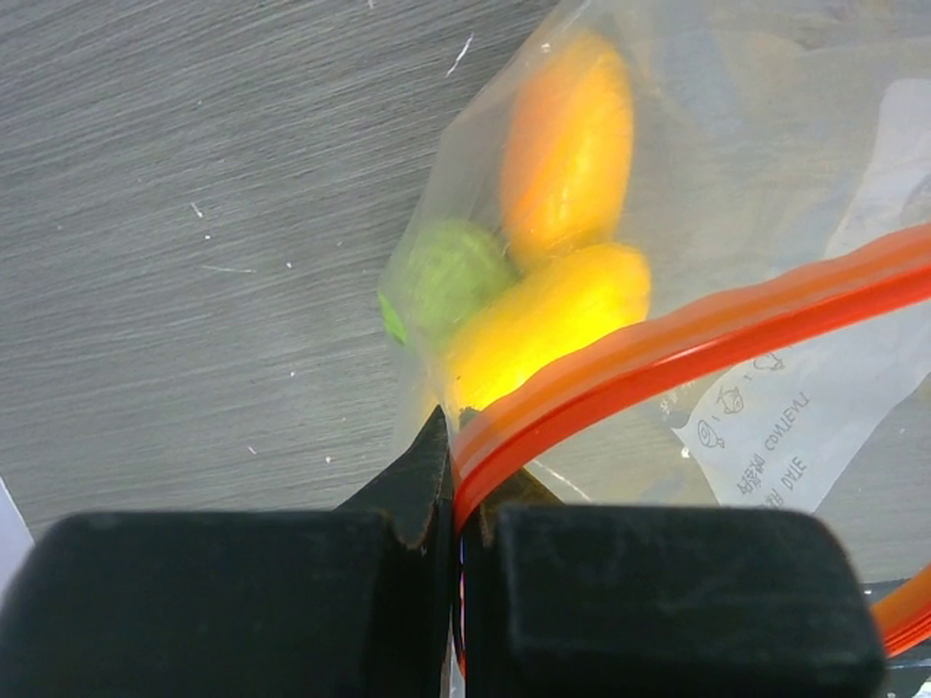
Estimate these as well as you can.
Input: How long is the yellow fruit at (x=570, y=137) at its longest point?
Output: Estimated 4.6 inches.
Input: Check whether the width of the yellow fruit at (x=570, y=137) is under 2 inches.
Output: Nope.
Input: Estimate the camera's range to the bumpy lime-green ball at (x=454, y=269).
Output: The depth is 12.5 inches.
